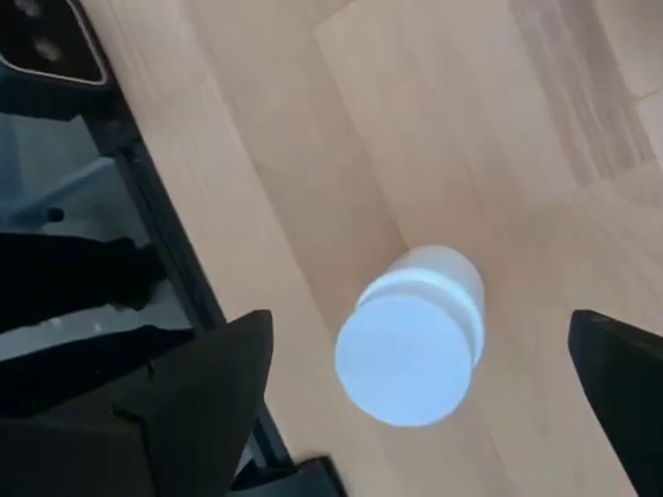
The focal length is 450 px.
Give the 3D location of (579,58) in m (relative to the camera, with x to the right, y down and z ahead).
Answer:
(0.085, -0.065, 0.144)

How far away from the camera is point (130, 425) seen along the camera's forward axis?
5.9cm

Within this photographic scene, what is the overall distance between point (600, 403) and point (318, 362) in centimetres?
12.6

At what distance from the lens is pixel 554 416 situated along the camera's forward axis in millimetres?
166

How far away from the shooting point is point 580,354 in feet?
0.316

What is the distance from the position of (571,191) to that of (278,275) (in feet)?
0.400

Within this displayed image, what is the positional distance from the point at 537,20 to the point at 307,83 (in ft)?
0.288

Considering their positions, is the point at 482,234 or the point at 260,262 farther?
the point at 260,262

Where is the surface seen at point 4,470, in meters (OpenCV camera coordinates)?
(-0.029, 0.020, 0.043)

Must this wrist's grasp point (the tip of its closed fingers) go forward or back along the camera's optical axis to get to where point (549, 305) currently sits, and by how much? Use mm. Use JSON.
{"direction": "forward", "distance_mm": 53}

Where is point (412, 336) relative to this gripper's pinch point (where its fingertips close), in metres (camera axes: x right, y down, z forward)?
(0.000, 0.004, 0.008)

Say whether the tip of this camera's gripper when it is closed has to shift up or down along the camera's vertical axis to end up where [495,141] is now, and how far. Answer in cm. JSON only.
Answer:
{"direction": "up", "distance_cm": 5.8}

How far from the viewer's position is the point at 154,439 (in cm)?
6.3

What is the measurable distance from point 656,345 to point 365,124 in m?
0.127

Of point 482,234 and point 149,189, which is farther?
point 149,189

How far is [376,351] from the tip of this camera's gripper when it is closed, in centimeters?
1.7

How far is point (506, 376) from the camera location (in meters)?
0.170

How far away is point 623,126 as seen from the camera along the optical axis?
0.143 metres

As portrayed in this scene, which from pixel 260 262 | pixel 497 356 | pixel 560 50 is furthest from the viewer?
pixel 260 262

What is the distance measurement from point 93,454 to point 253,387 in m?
0.045

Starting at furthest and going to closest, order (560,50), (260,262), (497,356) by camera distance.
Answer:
(260,262) → (497,356) → (560,50)

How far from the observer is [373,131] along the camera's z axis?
0.173 meters

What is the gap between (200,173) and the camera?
202 mm

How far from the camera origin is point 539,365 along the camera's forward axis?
0.165 meters

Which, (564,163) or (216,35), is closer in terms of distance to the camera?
(564,163)

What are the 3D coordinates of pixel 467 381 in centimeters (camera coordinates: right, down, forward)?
(3.5, 3.5, 11.2)
